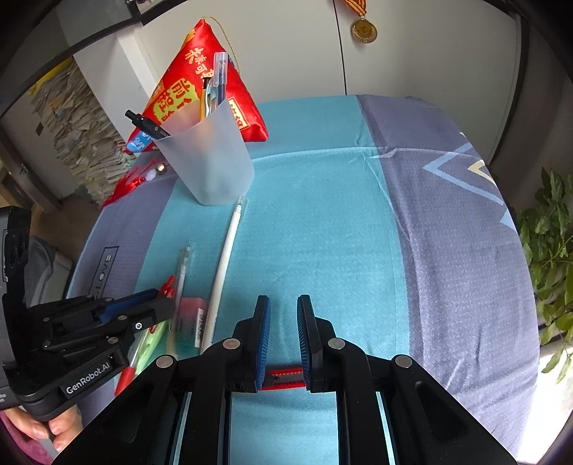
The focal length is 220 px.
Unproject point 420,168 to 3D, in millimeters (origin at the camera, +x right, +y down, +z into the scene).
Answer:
(143, -80, 191)

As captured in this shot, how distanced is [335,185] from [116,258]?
0.272m

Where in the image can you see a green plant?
(552,250)

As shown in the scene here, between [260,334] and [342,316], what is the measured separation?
7.5 centimetres

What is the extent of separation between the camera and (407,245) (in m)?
0.156

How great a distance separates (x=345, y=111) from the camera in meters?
0.274

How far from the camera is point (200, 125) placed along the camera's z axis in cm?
14.0

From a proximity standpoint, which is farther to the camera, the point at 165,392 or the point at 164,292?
the point at 164,292

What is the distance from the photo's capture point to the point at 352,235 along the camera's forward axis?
0.563ft

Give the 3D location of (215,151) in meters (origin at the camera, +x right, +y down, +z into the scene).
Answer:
(-0.058, -0.077, 0.166)

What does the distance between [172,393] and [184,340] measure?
0.099 m

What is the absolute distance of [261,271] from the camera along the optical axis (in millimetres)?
172

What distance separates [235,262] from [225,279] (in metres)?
0.017

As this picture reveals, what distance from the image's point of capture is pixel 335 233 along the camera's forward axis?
176mm

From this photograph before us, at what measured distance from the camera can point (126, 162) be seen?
829mm

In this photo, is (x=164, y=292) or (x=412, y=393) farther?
(x=164, y=292)

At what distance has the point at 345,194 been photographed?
194 millimetres

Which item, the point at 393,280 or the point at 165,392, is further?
the point at 393,280

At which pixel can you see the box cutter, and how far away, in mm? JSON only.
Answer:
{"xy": [283, 377], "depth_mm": 124}
